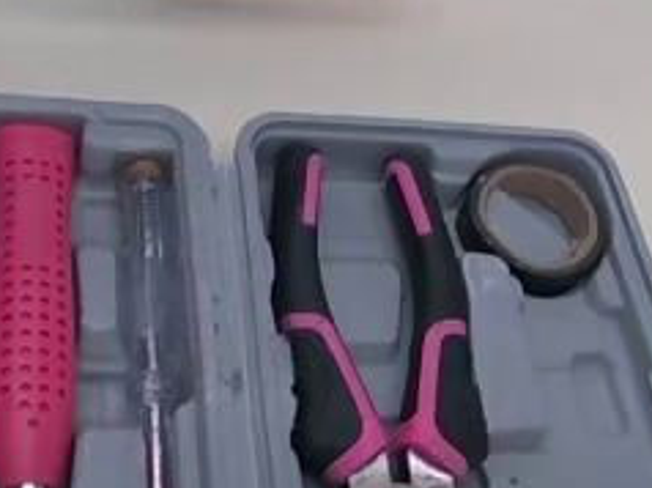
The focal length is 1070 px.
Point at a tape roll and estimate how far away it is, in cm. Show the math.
Position in the image: (516, 176)
Edge pixels: (474, 179), (593, 267)
Size in the image = √((593 - 474)² + (267 - 179)²) = 148 px
Actual size ≈ 4.2 cm
Depth = focal length · actual size / size in the image = 1070 · 4.2 / 148 = 30.4 cm
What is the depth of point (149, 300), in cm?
27.1
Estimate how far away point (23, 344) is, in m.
0.253
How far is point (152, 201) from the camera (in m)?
0.288
